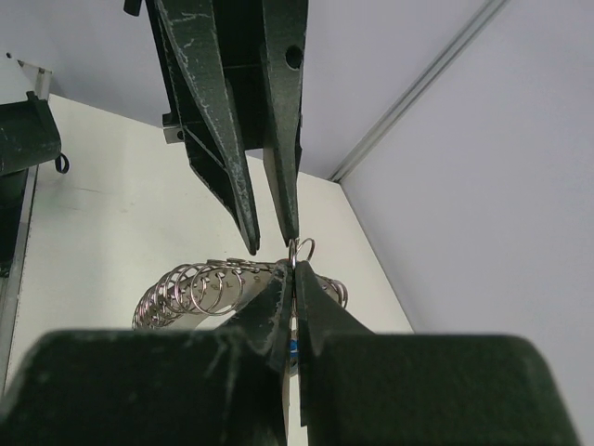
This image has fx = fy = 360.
estimated depth of the point at column 56, row 282: 41.9 cm.
the point at column 341, row 135/the point at column 480, row 206 closer to camera: The point at column 480, row 206.
d(the point at column 56, row 282, the point at column 481, row 49): 90.6 cm.
the point at column 193, row 61 depth (from camera): 14.4 cm.
sensor-to-point at column 270, row 425 distance: 6.0 cm.
depth reading for the point at column 384, row 340: 3.4 cm.
the point at column 481, row 49 depth (from camera): 79.2 cm.
